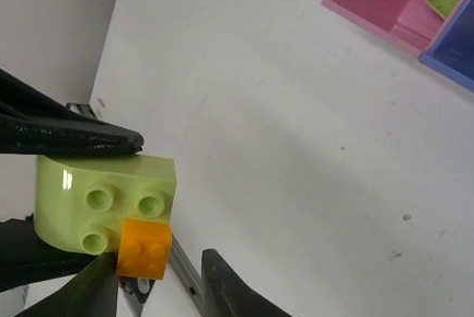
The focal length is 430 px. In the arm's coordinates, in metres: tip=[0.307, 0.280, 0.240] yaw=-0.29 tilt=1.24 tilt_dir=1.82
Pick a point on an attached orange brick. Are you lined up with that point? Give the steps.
Attached orange brick: pixel (146, 247)
Going straight down, the gripper lands at: (160, 258)
Offset right in the picture ~ 0.007 m (measured in the arm's xy plane; from this camera angle, the point appears left of the landing spot)
Offset up in the picture ~ 0.005 m
Picture right, in the arm's axes = (cos(yaw), sin(yaw)) = (cos(-0.29), sin(-0.29)) = (0.958, -0.286)
Picture up, in the arm's axes = (-sin(yaw), cos(yaw)) = (0.286, 0.958)
Move = offset right * picture right + offset up * picture up = 0.007 * (0.958, -0.286) + 0.005 * (0.286, 0.958) = (0.008, 0.003) m
New position = tip + move = (0.307, 0.280) + (0.008, 0.003) = (0.315, 0.283) m
Length of the move = sqrt(0.008**2 + 0.003**2) = 0.009 m
Lined up (within 0.02 m)? 0.009 < 0.02, so yes
